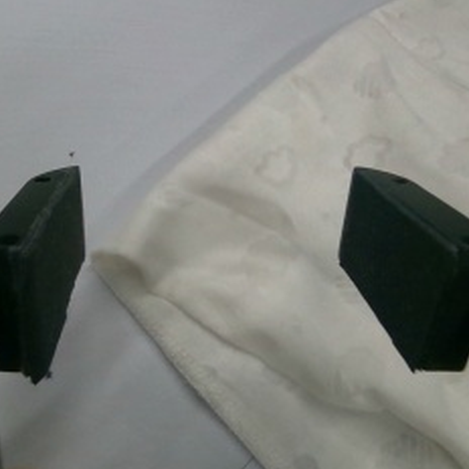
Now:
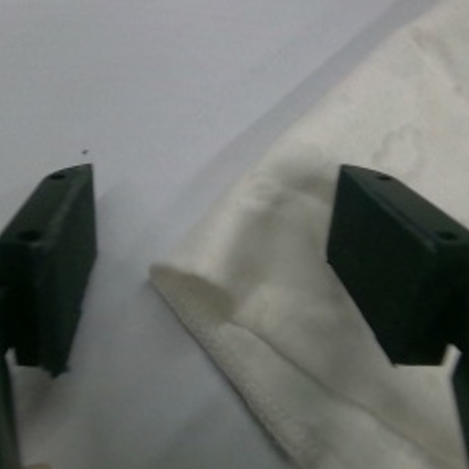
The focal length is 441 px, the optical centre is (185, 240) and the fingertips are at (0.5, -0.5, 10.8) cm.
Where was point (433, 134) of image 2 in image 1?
[304, 152]
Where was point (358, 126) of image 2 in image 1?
[243, 147]
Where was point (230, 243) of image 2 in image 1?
[146, 233]
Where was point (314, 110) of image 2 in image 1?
[215, 138]
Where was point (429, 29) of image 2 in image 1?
[303, 74]
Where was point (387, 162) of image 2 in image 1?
[266, 174]
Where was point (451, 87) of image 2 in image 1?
[319, 117]
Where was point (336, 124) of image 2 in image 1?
[226, 146]
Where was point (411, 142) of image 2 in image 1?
[286, 158]
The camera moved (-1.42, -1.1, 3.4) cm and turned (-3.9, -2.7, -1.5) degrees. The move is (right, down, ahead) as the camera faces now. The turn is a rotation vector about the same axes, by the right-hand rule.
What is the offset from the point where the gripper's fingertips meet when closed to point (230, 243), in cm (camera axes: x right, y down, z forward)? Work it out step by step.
In image 1: (146, 233)
Lens distortion: small
With the camera's turn undone = (146, 233) rotated by (3.9, 2.7, 1.5) degrees = (167, 202)
Shift in x = 167 − 230 = -63 px
Pixels from centre = 167 − 185 = -18 px
Depth = (focal length × move right − pixels from centre × move ahead) ÷ shift = (441 × (-1.42) − (-18) × 3.4) ÷ (-63) = (-626.22 − (-61.2)) ÷ (-63) = -565.02 ÷ (-63) = 9.0 cm
Right of the camera = (x − centre x) × depth ÷ focal length = (230 − 185) × 9.0 ÷ 441 = 0.9 cm
Down from the camera = (y − centre y) × depth ÷ focal length = (243 − 240) × 9.0 ÷ 441 = 0.1 cm
From the fingertips = (right, down, depth) − fingertips = (0.9, 0.1, 9.0) − (0.5, -0.5, 10.8) = (0.4, 0.6, -1.8) cm
Between the fingers? yes
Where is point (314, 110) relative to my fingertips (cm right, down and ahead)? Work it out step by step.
In image 1: (215, 138)
Lens distortion: small
With the camera's turn undone = (215, 138) rotated by (3.9, 2.7, 1.5) degrees = (240, 106)
Shift in x = 240 − 314 = -74 px
Pixels from centre = 240 − 185 = 55 px
Depth = (focal length × move right − pixels from centre × move ahead) ÷ shift = (441 × (-1.42) − 55 × 3.4) ÷ (-74) = (-626.22 − 187) ÷ (-74) = -813.22 ÷ (-74) = 11.0 cm
Right of the camera = (x − centre x) × depth ÷ focal length = (314 − 185) × 11.0 ÷ 441 = 3.2 cm
Down from the camera = (y − centre y) × depth ÷ focal length = (110 − 240) × 11.0 ÷ 441 = -3.2 cm
From the fingertips = (right, down, depth) − fingertips = (3.2, -3.2, 11.0) − (0.5, -0.5, 10.8) = (2.7, -2.7, 0.2) cm
Between the fingers? no
